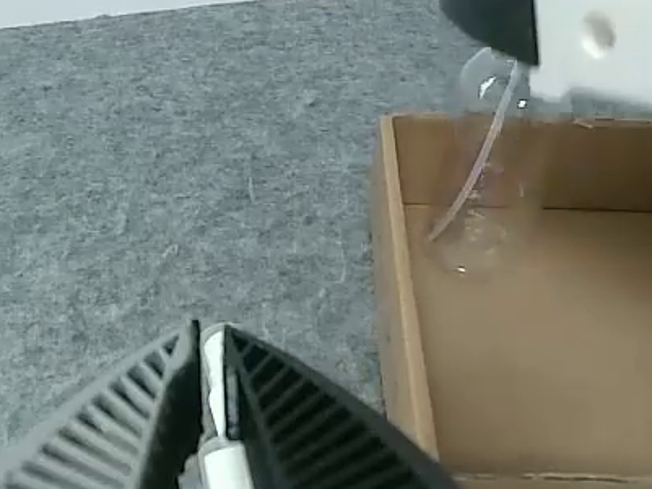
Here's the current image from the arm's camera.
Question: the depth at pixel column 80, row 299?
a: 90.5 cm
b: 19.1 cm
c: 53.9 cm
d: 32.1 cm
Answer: d: 32.1 cm

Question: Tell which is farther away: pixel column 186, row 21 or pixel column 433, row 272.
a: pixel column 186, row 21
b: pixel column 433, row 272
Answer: a: pixel column 186, row 21

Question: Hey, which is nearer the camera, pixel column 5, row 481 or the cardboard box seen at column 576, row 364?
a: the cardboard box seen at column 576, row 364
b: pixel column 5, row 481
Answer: b: pixel column 5, row 481

